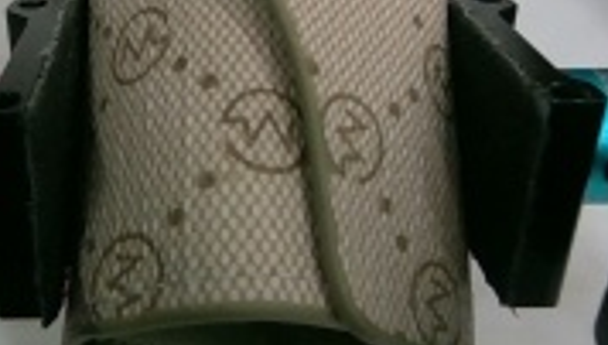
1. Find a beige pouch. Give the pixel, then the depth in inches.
(264, 35), 3 inches
